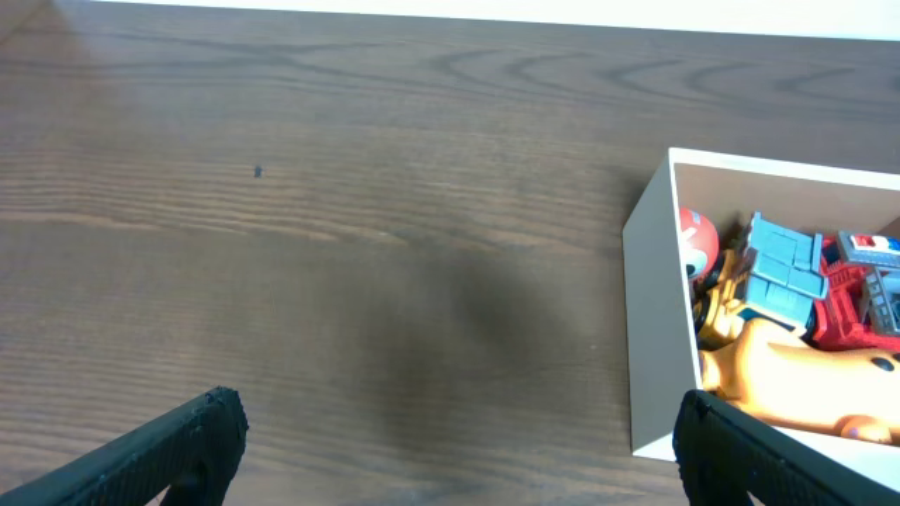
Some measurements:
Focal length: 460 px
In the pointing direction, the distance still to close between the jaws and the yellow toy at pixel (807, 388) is 4.6 in.
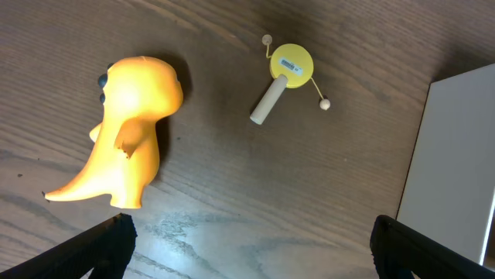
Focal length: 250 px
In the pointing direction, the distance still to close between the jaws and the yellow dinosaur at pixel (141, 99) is 5.5 in.
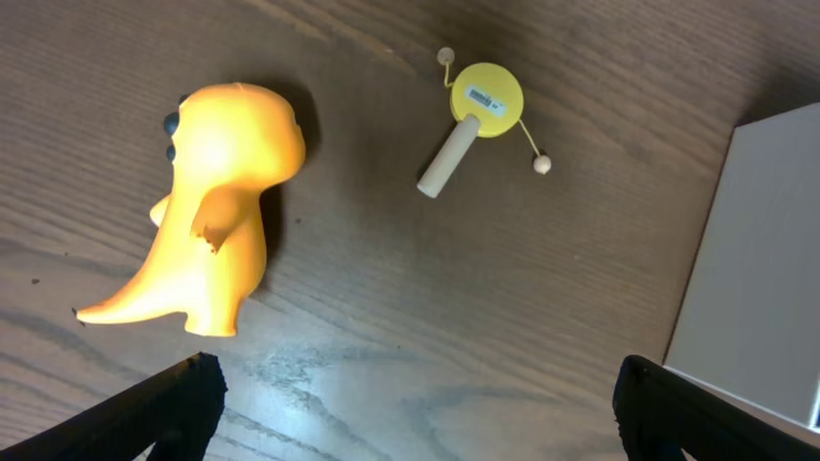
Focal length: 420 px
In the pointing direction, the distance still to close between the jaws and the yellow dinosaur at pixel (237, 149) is 5.5 in.
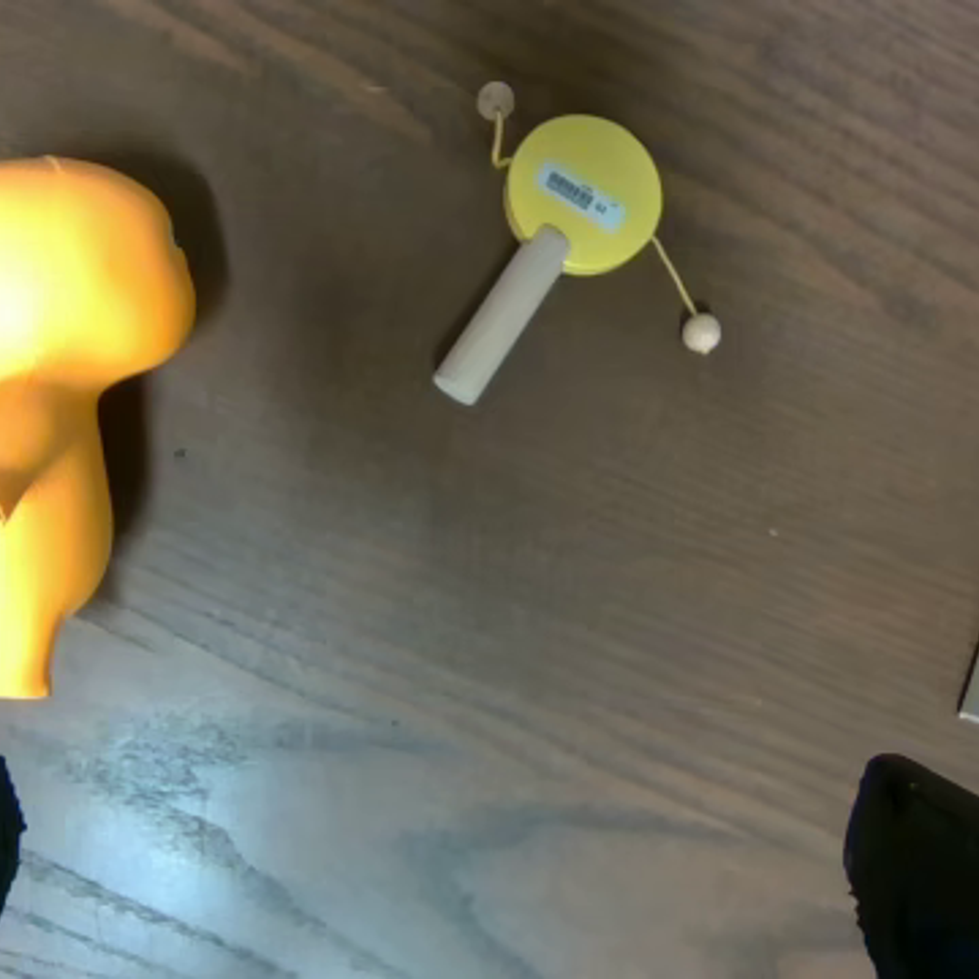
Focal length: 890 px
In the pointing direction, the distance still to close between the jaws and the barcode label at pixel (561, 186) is 8.5 in.
